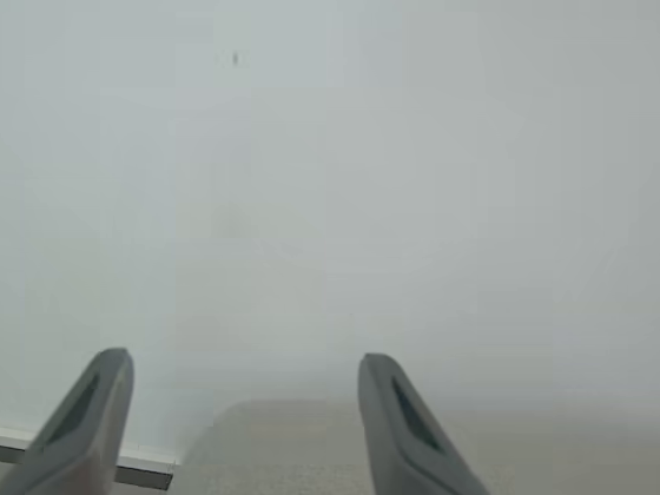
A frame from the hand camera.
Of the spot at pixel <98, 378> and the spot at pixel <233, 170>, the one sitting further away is the spot at pixel <233, 170>.
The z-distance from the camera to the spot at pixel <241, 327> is 0.634 metres.
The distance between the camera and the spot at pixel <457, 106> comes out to 0.521 metres.
